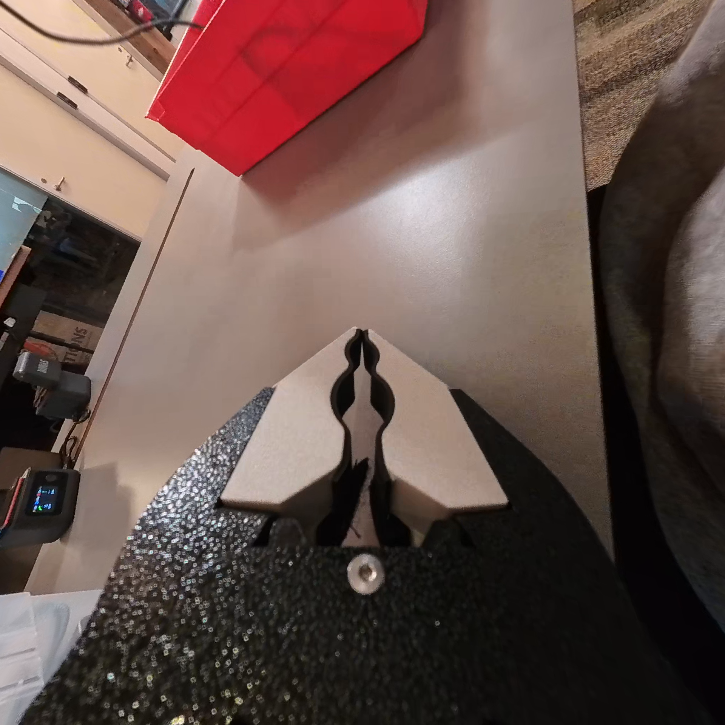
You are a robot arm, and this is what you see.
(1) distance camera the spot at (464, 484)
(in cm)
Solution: 6.8 centimetres.
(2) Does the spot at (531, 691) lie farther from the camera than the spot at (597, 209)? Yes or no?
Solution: No.
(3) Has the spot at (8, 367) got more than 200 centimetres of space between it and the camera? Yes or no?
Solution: No.
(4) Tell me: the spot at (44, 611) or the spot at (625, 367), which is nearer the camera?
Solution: The spot at (625, 367).
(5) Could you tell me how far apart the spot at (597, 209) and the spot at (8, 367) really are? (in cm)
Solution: 187.2 centimetres.
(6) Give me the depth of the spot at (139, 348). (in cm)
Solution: 41.9 centimetres.
